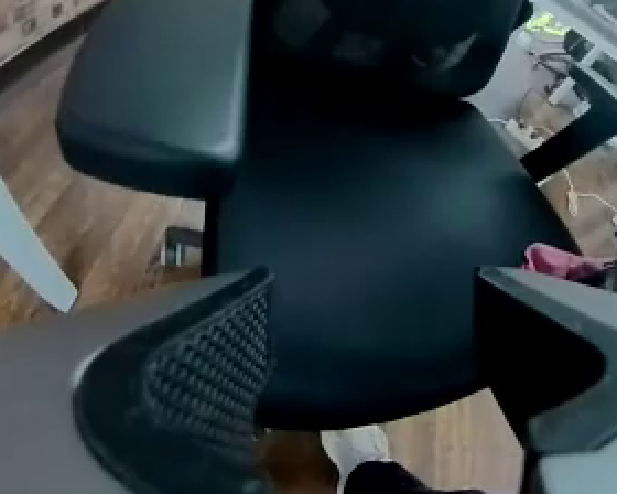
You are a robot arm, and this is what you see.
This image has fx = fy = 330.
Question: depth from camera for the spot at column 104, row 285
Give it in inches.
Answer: 27.7 in

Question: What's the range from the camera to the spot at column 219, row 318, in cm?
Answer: 8.0 cm

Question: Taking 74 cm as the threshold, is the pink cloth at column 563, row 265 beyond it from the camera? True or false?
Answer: false

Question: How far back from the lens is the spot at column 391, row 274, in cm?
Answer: 33.5 cm

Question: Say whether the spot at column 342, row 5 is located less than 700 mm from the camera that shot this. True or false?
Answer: true

